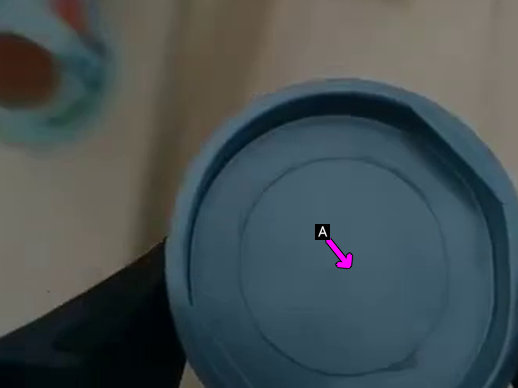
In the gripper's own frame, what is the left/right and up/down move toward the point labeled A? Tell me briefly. Jog 0.2 centimeters to the left and 1.0 centimeters up.
